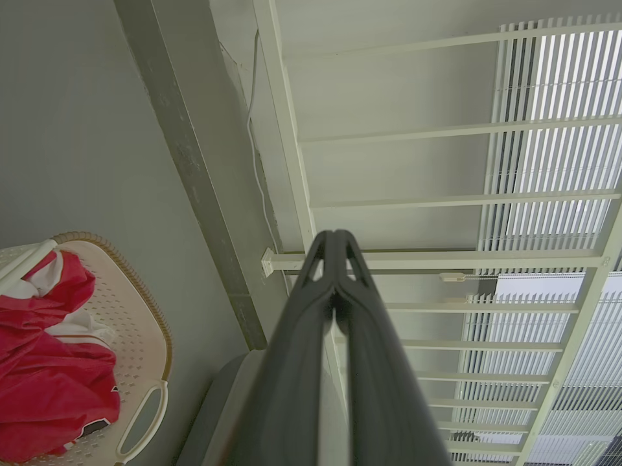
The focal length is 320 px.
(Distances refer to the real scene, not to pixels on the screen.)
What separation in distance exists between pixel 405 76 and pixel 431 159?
0.820 ft

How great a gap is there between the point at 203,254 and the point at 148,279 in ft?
0.668

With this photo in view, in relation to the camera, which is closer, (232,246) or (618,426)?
(232,246)

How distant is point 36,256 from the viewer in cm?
30.1

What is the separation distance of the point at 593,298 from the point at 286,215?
1.003 m

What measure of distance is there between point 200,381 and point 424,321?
791 mm

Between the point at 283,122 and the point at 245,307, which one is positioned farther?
the point at 245,307

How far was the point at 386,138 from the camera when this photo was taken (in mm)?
786

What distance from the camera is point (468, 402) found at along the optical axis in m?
1.327

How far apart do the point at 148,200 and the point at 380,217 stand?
2.239 feet

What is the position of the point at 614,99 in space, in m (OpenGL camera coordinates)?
(0.739, 0.326, -0.710)

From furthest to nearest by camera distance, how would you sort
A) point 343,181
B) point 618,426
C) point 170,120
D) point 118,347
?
point 618,426 > point 343,181 > point 170,120 > point 118,347

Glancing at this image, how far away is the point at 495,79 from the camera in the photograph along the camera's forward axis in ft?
2.476

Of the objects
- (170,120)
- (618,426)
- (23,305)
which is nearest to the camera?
(23,305)

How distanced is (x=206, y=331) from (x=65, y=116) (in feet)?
1.880

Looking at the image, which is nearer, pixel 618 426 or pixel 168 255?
pixel 168 255

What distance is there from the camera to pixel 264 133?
1.030 meters

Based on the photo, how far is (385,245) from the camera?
1.080m

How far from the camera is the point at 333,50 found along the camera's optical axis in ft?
2.823

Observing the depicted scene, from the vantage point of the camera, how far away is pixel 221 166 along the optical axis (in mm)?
798

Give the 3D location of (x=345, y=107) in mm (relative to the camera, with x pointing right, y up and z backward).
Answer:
(104, 381, -943)

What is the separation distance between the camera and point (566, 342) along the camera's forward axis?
100.8 cm

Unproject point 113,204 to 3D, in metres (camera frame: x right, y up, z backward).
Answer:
(-0.353, 0.051, -0.570)
